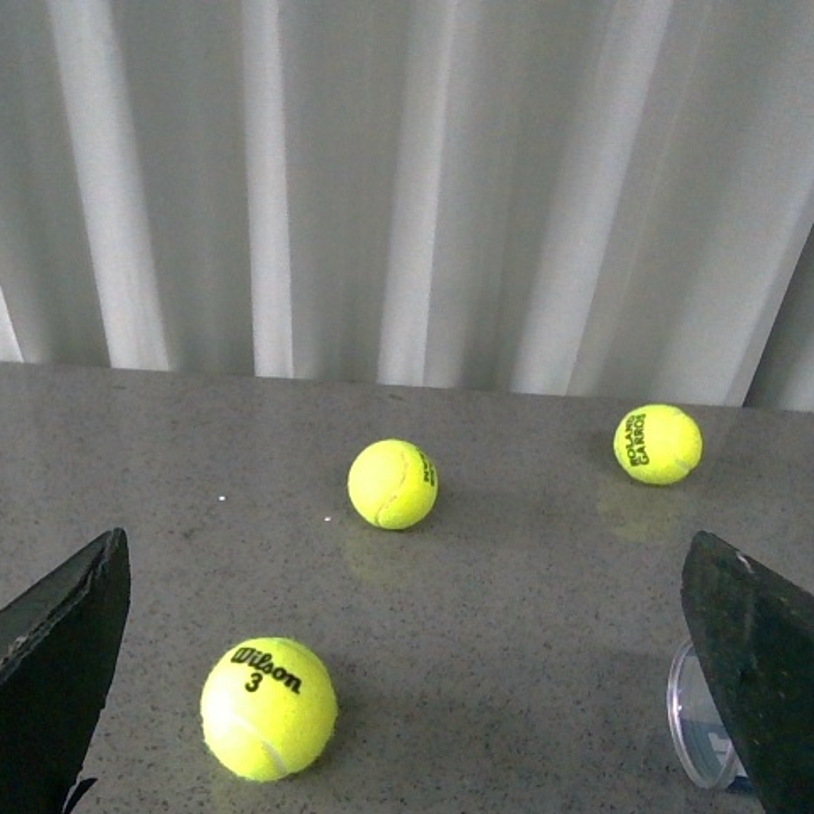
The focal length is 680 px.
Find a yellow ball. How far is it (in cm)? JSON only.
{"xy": [268, 708], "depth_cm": 32.4}
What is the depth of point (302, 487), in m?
0.564
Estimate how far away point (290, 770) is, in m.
0.330
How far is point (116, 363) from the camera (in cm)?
74.2
